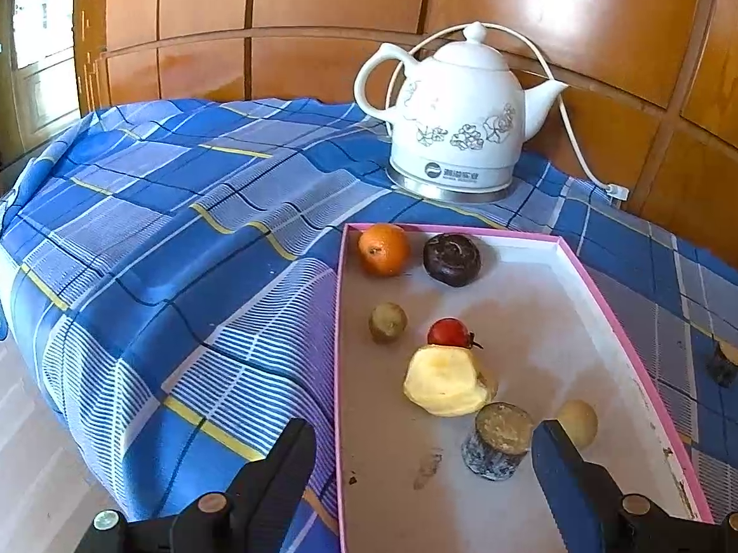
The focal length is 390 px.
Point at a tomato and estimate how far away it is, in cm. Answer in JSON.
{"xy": [448, 332], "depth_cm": 23.4}
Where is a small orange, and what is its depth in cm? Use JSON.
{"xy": [385, 249], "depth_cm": 27.4}
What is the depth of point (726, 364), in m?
0.266
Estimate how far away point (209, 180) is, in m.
0.394
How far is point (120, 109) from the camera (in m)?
0.521
